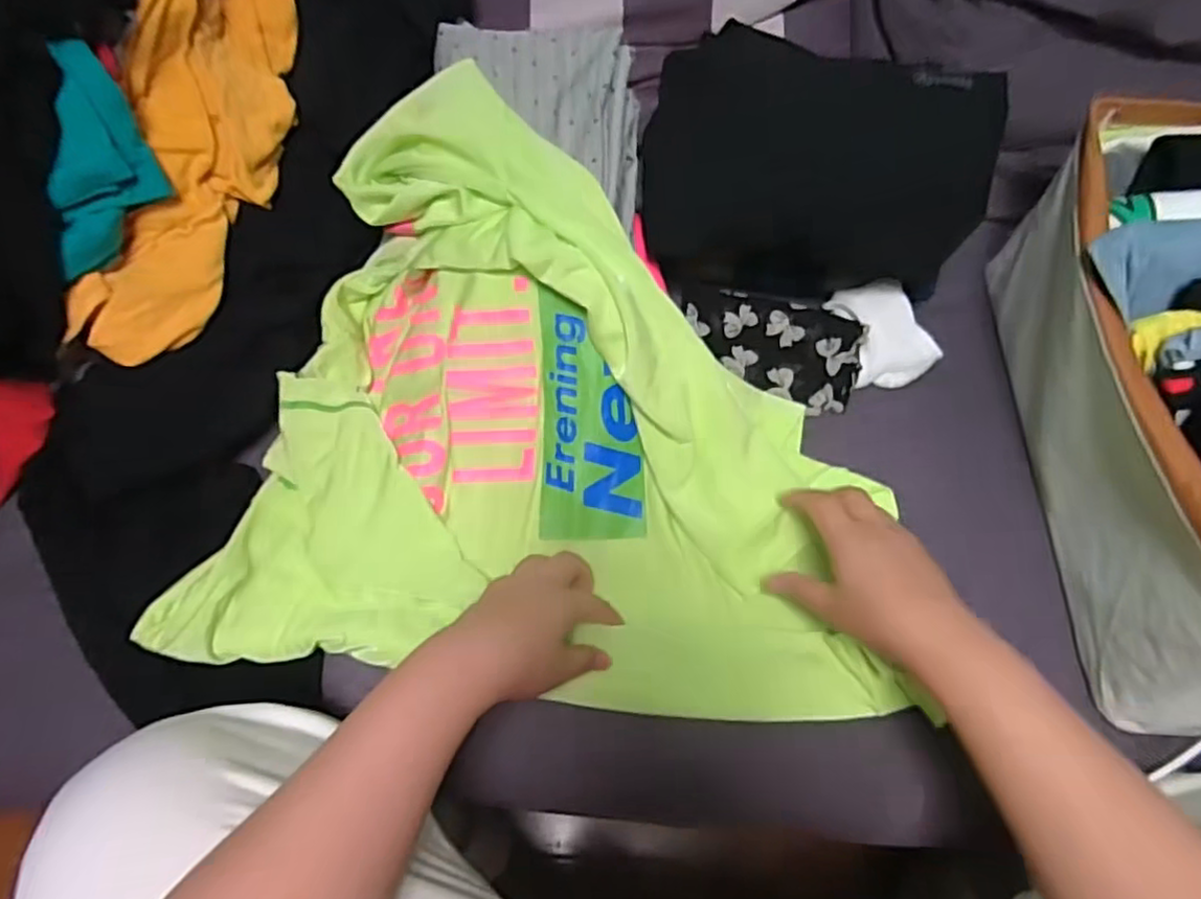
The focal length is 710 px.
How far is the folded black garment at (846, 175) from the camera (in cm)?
64.1
